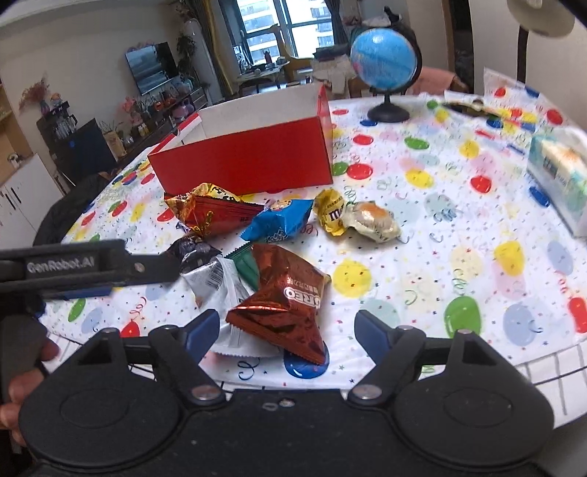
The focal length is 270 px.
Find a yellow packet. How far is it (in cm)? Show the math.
Location: (330, 213)
Edges: (328, 189), (331, 235)
Size in the image = sqrt((331 - 328)^2 + (235 - 189)^2) = 46 px
True size ≈ 5.1 cm
Distance from the camera = focal length * true size / size in the image = 270 * 5.1 / 46 = 29.9 cm
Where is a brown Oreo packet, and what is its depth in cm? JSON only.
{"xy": [286, 297], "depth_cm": 19.4}
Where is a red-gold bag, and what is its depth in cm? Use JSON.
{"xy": [217, 213], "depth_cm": 31.5}
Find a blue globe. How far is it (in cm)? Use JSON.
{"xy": [385, 62], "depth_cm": 39.7}
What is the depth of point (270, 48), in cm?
388.8
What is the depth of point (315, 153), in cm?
34.5
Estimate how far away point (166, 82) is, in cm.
326.9
